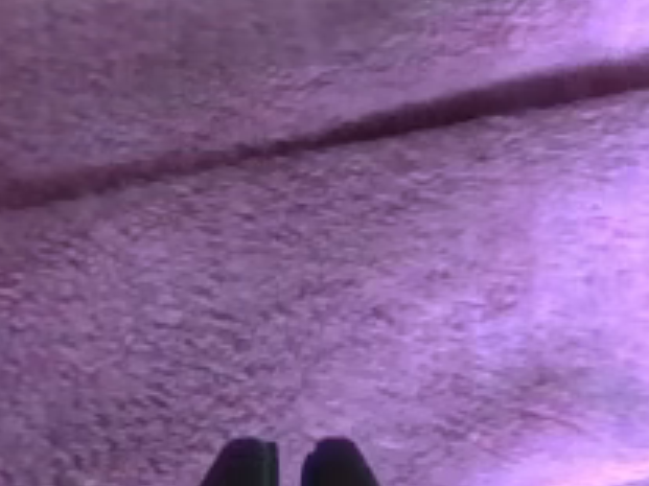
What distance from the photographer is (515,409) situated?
0.588 feet

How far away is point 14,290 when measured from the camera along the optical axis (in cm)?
14.9

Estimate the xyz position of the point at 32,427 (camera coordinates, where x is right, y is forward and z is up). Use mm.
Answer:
(-42, 149, -26)

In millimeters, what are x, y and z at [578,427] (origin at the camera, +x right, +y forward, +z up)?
(44, 184, -32)

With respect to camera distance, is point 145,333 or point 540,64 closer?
point 145,333

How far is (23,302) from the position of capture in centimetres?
14.9

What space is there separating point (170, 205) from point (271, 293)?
0.82 inches

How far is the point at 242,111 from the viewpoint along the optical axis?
168mm

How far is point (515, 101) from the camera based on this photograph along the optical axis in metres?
0.186

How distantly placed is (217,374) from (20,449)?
3.1cm

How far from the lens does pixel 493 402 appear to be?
178 mm

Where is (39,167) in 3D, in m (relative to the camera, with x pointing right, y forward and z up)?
(-0.045, 0.159, 0.012)

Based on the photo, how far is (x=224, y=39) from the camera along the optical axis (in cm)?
16.8

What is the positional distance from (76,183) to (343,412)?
0.184ft

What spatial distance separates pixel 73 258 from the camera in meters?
0.152

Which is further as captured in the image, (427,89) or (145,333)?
(427,89)

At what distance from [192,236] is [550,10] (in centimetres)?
7.8

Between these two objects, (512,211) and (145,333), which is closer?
(145,333)

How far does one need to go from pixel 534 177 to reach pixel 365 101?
0.106ft

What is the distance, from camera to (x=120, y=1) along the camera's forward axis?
0.165 m

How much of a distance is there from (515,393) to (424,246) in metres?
0.031
